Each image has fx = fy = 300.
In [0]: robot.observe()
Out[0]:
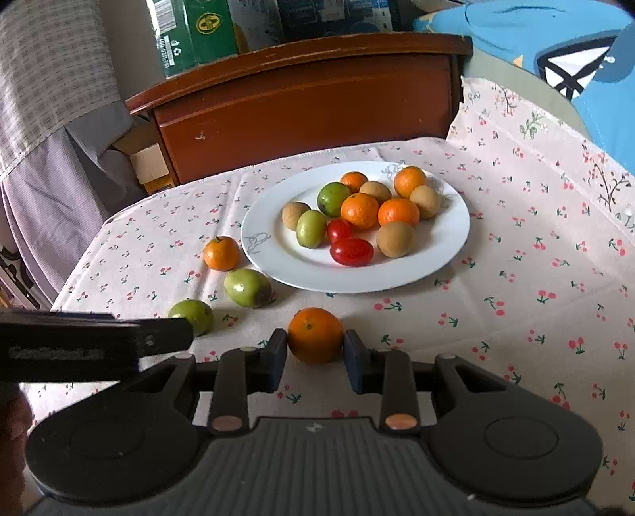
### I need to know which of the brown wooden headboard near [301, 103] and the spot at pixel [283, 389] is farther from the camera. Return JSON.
{"result": "brown wooden headboard near [301, 103]"}

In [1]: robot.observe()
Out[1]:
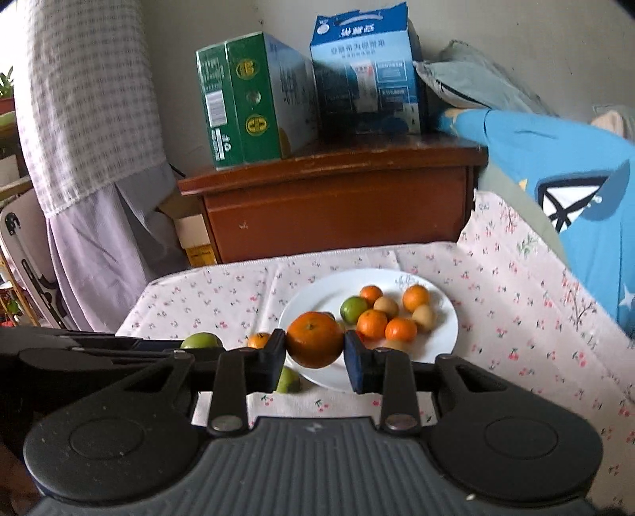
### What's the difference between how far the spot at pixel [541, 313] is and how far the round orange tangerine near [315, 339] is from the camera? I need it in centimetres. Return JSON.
{"result_cm": 12.1}

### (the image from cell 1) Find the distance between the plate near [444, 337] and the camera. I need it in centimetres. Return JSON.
{"result_cm": 28.6}

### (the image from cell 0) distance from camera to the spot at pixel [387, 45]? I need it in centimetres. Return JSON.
{"result_cm": 28.6}

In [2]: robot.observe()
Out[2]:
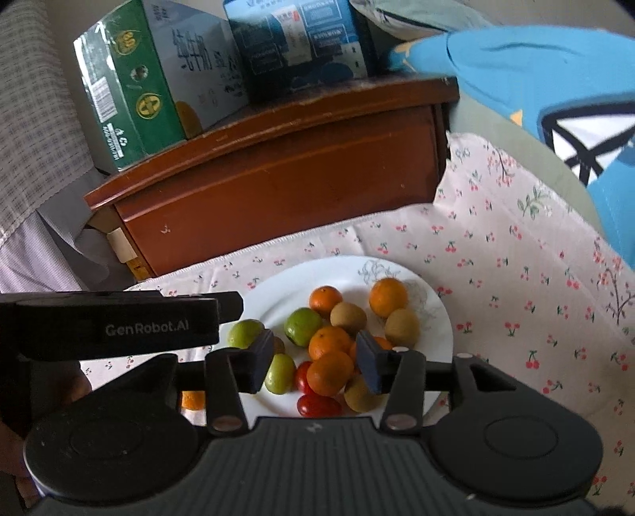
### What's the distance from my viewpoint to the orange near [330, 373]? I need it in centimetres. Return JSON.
{"result_cm": 17.9}

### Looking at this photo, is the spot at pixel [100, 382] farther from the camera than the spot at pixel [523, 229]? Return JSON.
{"result": true}

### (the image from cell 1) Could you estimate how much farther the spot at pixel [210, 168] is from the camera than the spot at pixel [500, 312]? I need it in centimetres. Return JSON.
{"result_cm": 16.9}

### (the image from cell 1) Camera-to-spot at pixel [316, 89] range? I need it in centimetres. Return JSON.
{"result_cm": 60.3}

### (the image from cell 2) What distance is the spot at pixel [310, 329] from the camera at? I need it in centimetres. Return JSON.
{"result_cm": 23.4}

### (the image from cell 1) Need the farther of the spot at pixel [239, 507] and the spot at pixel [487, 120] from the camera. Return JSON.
{"result": "spot at pixel [487, 120]"}

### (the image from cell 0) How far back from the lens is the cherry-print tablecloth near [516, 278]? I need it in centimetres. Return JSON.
{"result_cm": 18.1}

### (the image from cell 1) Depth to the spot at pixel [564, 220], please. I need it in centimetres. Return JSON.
{"result_cm": 21.3}

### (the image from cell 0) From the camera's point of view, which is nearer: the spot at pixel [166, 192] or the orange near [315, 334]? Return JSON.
{"result": "orange near [315, 334]"}

